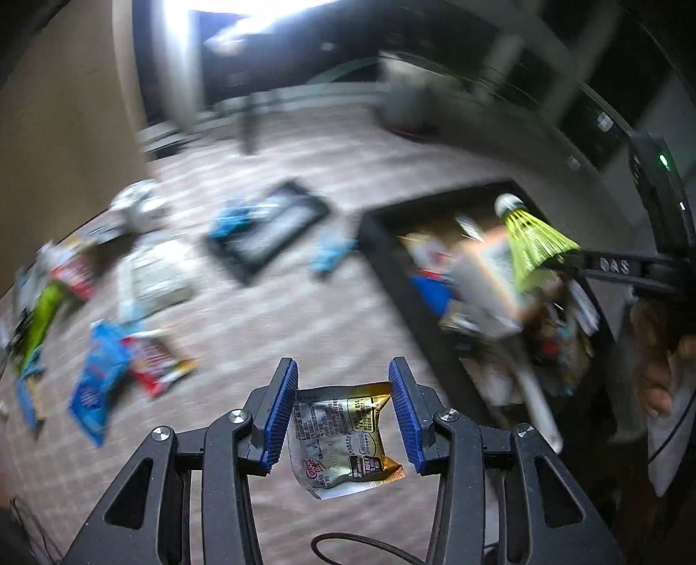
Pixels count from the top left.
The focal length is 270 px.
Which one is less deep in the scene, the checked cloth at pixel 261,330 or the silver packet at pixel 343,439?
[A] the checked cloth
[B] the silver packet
B
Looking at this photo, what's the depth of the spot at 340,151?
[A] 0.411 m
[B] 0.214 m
A
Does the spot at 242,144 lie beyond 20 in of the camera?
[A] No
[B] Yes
A
